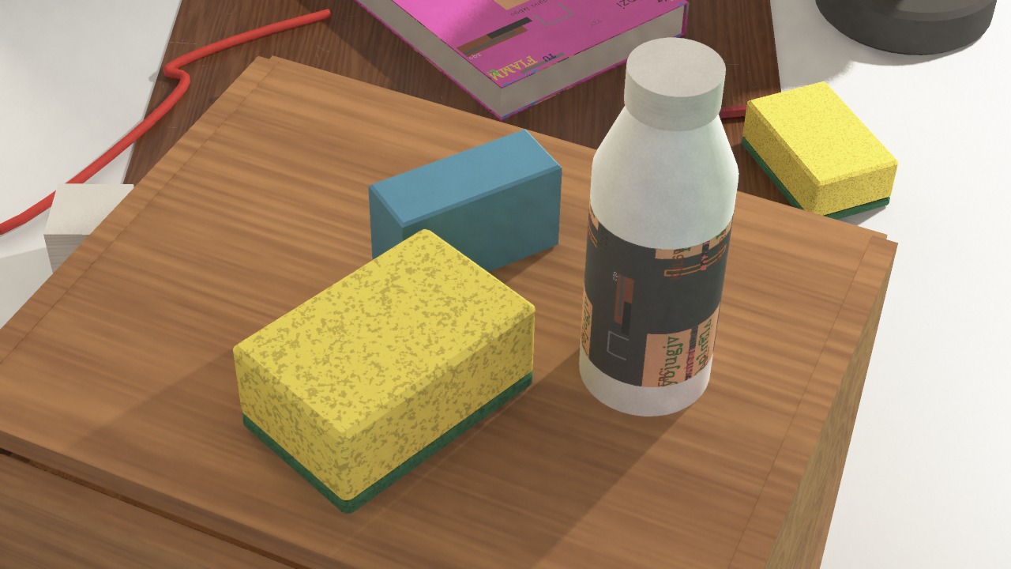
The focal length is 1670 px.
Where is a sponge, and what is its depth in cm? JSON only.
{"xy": [385, 368], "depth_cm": 54.0}
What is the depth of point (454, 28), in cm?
111.5
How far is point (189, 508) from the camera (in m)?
0.551
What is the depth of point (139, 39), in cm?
114.9
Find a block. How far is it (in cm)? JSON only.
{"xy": [475, 202], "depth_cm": 60.1}
